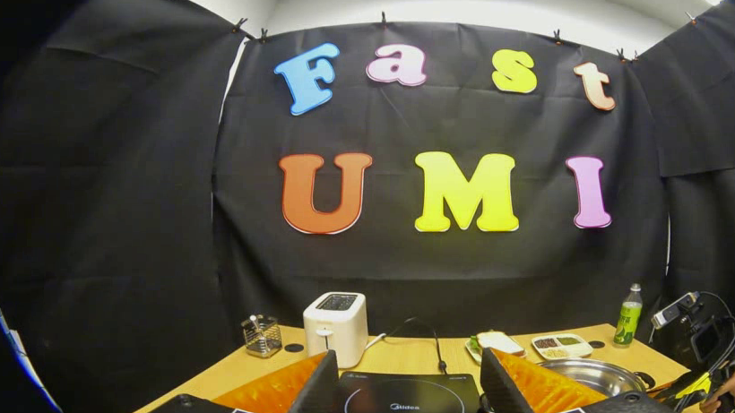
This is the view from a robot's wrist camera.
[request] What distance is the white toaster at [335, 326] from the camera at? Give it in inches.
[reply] Looks like 22.7 in.
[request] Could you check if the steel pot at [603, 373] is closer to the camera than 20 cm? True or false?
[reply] False.
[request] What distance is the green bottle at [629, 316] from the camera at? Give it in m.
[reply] I'd estimate 0.443 m.
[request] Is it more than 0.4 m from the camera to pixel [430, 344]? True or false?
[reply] True.
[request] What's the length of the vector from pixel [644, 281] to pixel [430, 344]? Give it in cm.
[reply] About 88.8 cm.
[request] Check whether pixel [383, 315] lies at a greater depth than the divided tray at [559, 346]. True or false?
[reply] True.
